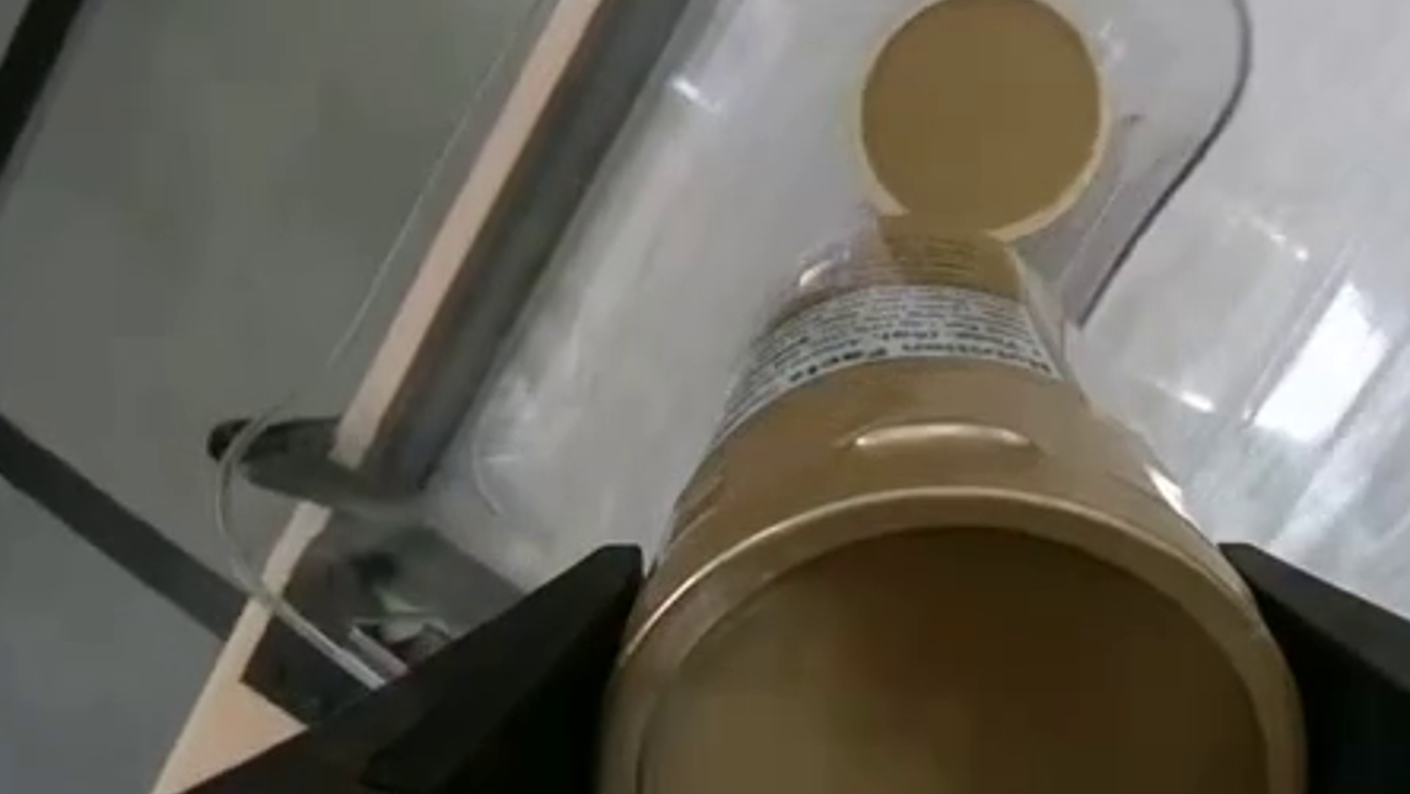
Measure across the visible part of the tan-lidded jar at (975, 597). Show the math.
True size ~ 4.7 cm
Opposite edges: (643, 597), (1249, 597)
Apparent size = 1249 - 643 = 606 px
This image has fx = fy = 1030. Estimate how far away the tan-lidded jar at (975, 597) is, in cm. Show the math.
Distance from the camera = focal length * true size / apparent size = 1030 * 4.7 / 606 = 8.0 cm
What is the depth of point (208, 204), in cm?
136.6
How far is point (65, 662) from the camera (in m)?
1.45
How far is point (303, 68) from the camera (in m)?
1.33
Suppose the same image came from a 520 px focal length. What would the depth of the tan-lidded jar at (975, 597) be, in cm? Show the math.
Distance from the camera = focal length * true size / apparent size = 520 * 4.7 / 606 = 4.0 cm
